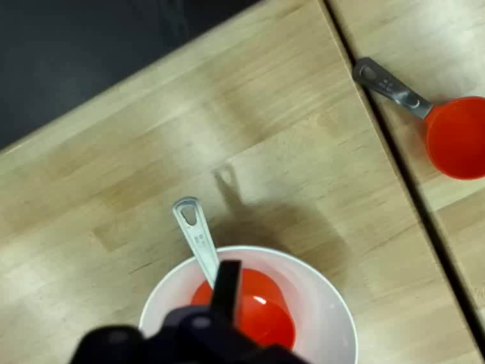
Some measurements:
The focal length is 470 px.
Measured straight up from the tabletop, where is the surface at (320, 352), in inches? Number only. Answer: 1.4
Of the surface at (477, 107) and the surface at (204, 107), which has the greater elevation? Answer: surface at (477, 107)
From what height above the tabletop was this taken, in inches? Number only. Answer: 16.0
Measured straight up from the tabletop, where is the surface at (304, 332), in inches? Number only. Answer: 0.7
